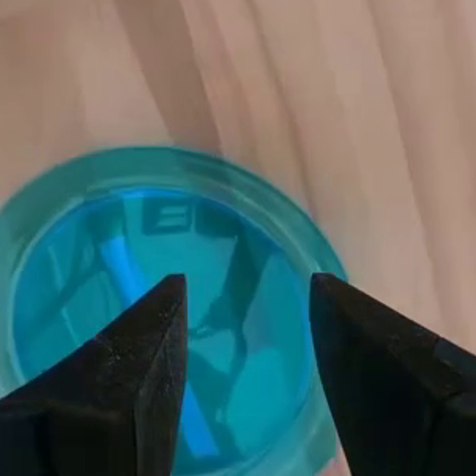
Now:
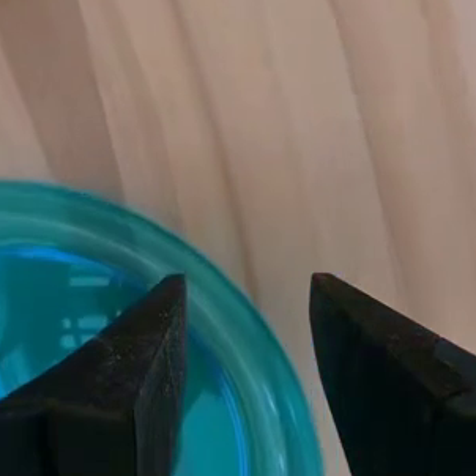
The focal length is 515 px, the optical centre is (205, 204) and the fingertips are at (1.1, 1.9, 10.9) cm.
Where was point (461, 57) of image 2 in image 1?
[468, 29]
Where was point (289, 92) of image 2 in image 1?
[335, 62]
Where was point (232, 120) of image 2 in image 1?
[294, 85]
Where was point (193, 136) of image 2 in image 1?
[266, 98]
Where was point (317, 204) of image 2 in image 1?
[357, 145]
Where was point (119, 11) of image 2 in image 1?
[210, 8]
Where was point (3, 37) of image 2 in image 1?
[129, 33]
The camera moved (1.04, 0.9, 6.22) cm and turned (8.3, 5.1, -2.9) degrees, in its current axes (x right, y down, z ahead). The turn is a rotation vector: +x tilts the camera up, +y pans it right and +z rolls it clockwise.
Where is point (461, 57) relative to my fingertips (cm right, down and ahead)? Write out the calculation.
Match in image 1: (468, 29)
Lens distortion: small
With the camera's turn undone = (468, 29) rotated by (-8.3, -5.1, 2.9) degrees = (411, 125)
Parallax in y = 125 - 57 = 68 px
Pixels from centre = 125 - 204 = -79 px
Depth = (focal length × move down - pixels from centre × move ahead) / parallax = (515 × 0.9 - (-79) × 6.22) / 68 = (463.5 - (-491.38)) / 68 = 954.88 / 68 = 14.0 cm
Right of the camera = (x - centre x) × depth / focal length = (461 - 205) × 14.0 / 515 = 7.0 cm
Down from the camera = (y - centre y) × depth / focal length = (57 - 204) × 14.0 / 515 = -4.0 cm
Offset = (right, down, depth) - fingertips = (7.0, -4.0, 14.0) - (1.1, 1.9, 10.9) = (5.9, -5.9, 3.1) cm
Between the fingers? no
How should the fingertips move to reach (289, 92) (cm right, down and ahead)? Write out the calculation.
Match in image 1: (335, 62)
Lens distortion: small
With the camera's turn undone = (335, 62) rotated by (-8.3, -5.1, 2.9) degrees = (289, 147)
Parallax in y = 147 - 92 = 55 px
Pixels from centre = 147 - 204 = -57 px
Depth = (focal length × move down - pixels from centre × move ahead) / parallax = (515 × 0.9 - (-57) × 6.22) / 55 = (463.5 - (-354.54)) / 55 = 818.04 / 55 = 14.9 cm
Right of the camera = (x - centre x) × depth / focal length = (289 - 205) × 14.9 / 515 = 2.4 cm
Down from the camera = (y - centre y) × depth / focal length = (92 - 204) × 14.9 / 515 = -3.2 cm
Offset = (right, down, depth) - fingertips = (2.4, -3.2, 14.9) - (1.1, 1.9, 10.9) = (1.3, -5.1, 4.0) cm
Between the fingers? no
